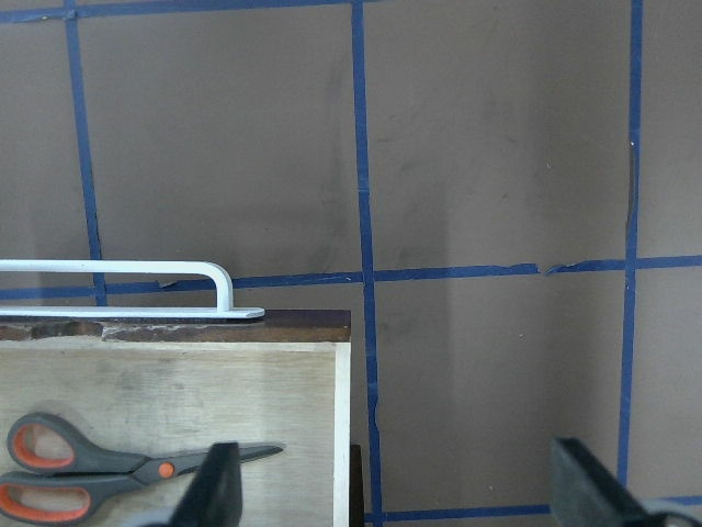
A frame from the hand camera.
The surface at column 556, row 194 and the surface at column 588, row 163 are 4 cm apart.
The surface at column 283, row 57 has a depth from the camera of 43 cm.
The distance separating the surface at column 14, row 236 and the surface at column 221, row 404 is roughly 27 cm.
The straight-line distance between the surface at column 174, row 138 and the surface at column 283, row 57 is 12 cm.
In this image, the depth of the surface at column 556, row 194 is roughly 45 cm.
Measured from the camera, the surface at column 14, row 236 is 46 cm away.
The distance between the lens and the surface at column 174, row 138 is 44 cm.
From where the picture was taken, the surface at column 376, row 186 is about 45 cm away.
